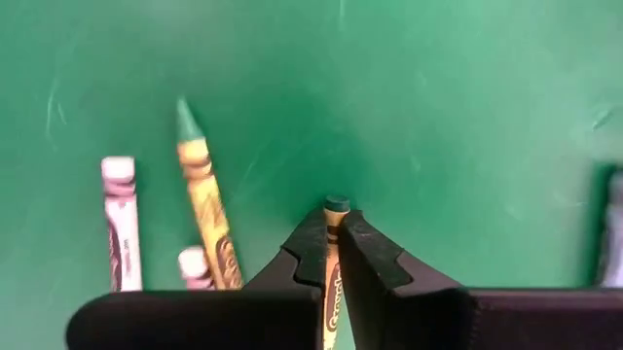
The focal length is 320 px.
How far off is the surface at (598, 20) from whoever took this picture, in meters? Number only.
0.105
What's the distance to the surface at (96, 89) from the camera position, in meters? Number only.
0.099
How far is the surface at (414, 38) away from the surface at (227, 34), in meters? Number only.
0.059
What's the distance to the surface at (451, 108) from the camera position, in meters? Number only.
0.108
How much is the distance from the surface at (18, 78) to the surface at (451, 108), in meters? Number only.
0.138
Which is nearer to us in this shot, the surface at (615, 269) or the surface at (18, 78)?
surface at (18, 78)
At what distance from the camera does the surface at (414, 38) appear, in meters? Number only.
0.102
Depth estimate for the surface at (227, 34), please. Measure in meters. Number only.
0.098
